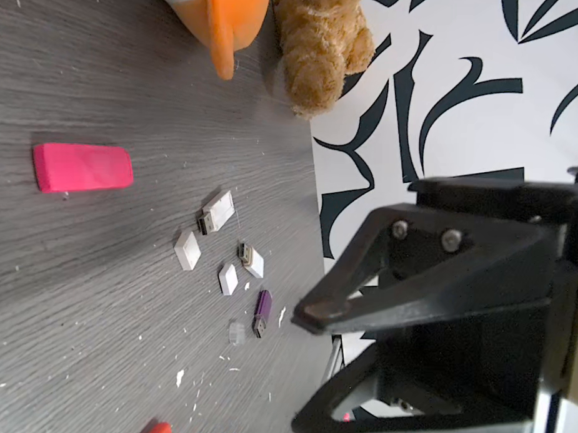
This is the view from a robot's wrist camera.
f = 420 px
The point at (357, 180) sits 0.784 m from the camera.
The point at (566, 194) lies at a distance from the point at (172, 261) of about 0.181 m.
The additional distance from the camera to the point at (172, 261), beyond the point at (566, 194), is 0.079 m.
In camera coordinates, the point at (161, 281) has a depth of 0.233 m.
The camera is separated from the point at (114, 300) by 0.188 m.
